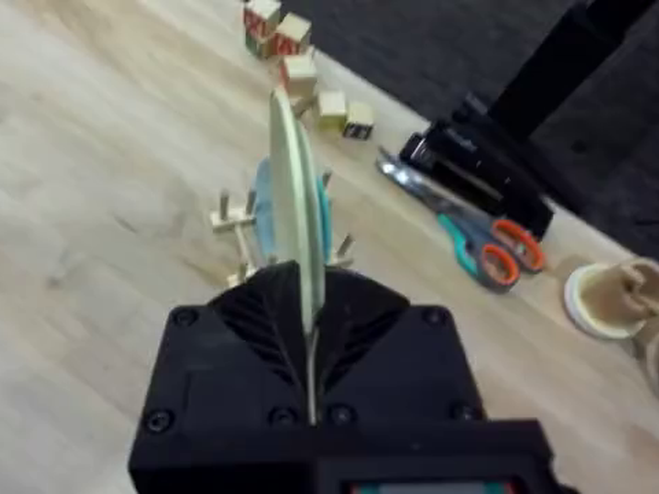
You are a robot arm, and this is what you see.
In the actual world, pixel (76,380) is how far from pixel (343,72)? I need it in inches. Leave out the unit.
17.5

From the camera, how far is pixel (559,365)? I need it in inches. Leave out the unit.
20.7

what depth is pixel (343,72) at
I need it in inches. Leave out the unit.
24.0

